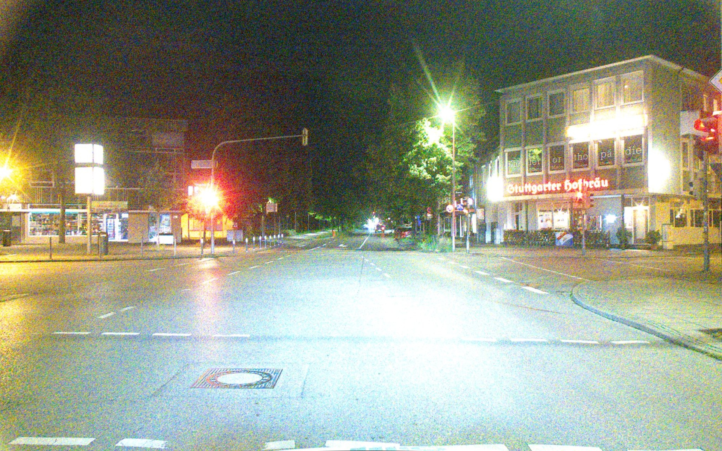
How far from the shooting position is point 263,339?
8076 mm

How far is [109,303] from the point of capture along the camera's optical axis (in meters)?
11.9

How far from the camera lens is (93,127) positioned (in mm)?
42657

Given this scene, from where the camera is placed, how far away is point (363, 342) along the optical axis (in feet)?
25.7

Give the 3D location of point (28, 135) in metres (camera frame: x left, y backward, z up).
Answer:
(27.22, -48.83, 6.66)

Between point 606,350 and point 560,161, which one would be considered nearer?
point 606,350

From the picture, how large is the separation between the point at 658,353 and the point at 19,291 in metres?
14.1

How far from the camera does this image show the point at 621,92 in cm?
3462

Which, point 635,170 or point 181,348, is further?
point 635,170

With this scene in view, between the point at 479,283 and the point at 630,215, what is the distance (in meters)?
23.7

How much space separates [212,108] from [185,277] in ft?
147

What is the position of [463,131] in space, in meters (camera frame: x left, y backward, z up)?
(-6.83, -42.75, 6.08)

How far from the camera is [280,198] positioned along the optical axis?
196ft

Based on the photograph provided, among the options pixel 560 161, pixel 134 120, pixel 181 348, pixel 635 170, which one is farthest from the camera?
pixel 134 120

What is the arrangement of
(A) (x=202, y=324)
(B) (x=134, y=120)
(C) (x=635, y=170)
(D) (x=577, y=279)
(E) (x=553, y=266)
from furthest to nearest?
(B) (x=134, y=120) > (C) (x=635, y=170) > (E) (x=553, y=266) > (D) (x=577, y=279) > (A) (x=202, y=324)

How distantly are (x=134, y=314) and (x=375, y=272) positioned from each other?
11231 millimetres

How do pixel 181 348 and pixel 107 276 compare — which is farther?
pixel 107 276

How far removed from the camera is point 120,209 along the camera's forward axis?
167 feet

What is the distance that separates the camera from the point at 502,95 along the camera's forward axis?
40712 millimetres

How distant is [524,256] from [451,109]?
13.3 m

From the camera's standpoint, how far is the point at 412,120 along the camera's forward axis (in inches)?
1681

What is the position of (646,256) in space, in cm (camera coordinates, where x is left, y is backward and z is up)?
(-1376, -2982, -160)

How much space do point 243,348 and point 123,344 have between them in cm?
165
